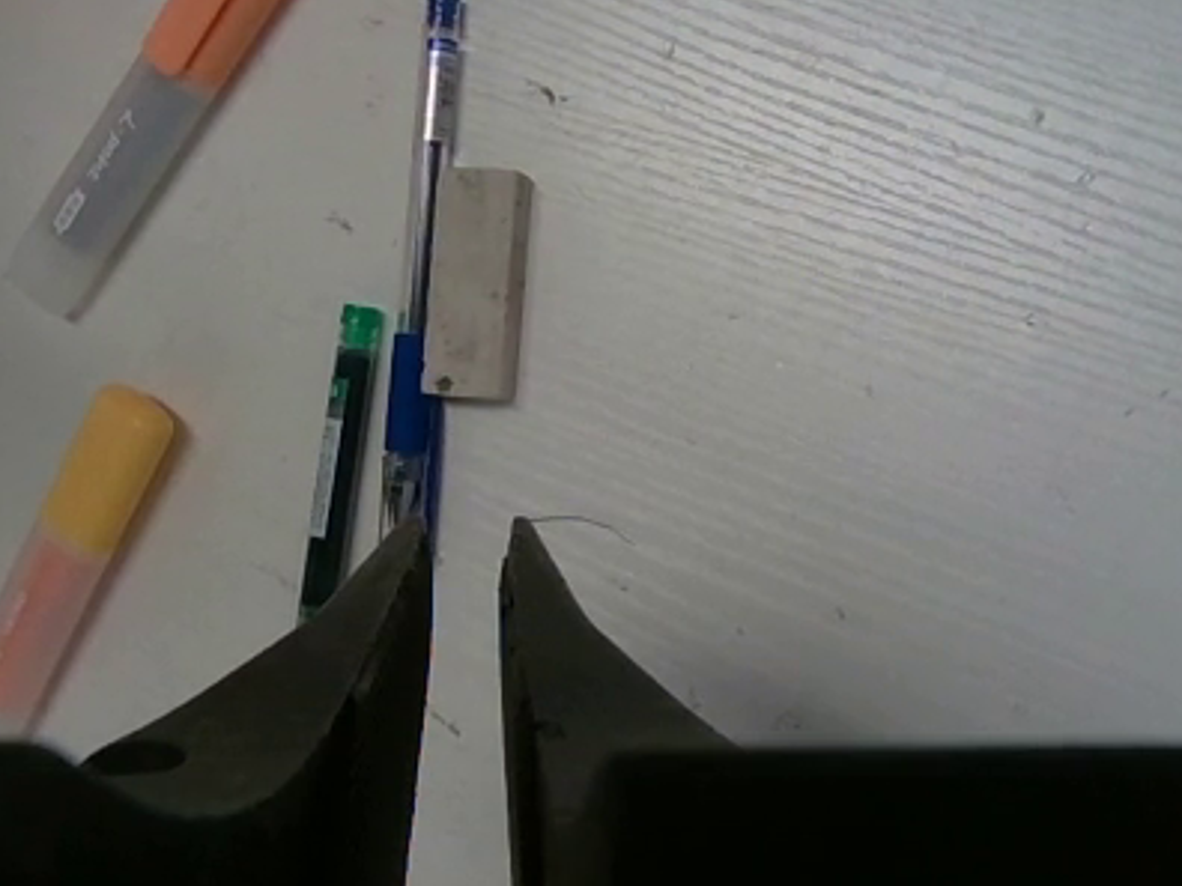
In the real world, the longest dimension of the eraser @ (476, 305) is about 0.05 meters.
The range from the camera to the blue pen @ (410, 454) is 0.29 meters.
Side to side, the width of the eraser @ (476, 305) is about 0.02 meters.
